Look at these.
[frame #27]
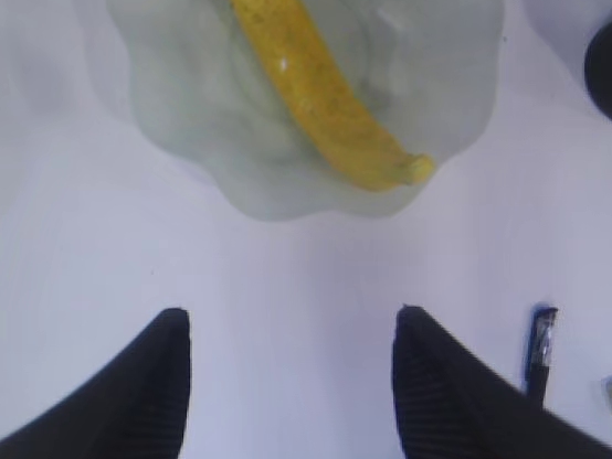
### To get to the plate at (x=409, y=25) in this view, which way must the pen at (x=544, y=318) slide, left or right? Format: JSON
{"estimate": "left"}

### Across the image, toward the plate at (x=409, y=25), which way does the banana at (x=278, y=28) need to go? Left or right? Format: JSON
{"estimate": "right"}

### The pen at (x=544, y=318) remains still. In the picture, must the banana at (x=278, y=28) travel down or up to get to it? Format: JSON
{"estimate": "down"}

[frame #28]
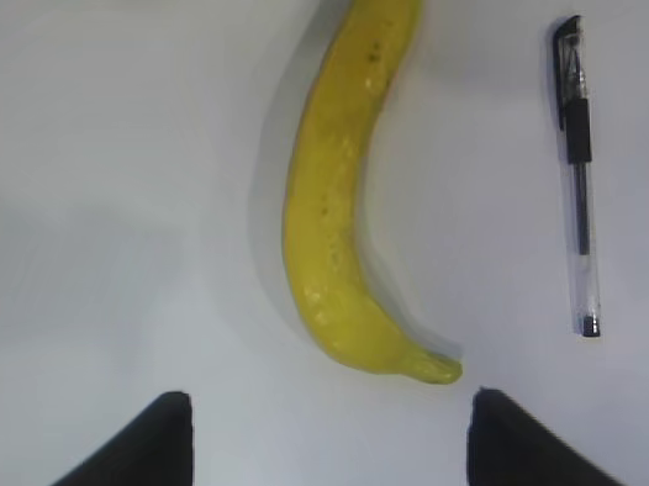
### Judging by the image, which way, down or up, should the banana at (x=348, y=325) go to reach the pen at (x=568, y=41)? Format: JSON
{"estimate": "up"}

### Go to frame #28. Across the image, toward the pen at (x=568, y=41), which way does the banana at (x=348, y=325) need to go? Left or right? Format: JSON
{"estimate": "right"}

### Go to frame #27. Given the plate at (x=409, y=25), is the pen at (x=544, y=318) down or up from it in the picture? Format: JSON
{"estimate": "down"}

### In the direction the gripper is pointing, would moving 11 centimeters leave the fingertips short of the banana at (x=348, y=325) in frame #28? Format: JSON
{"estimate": true}

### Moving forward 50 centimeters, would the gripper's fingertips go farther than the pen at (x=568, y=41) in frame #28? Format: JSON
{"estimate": true}

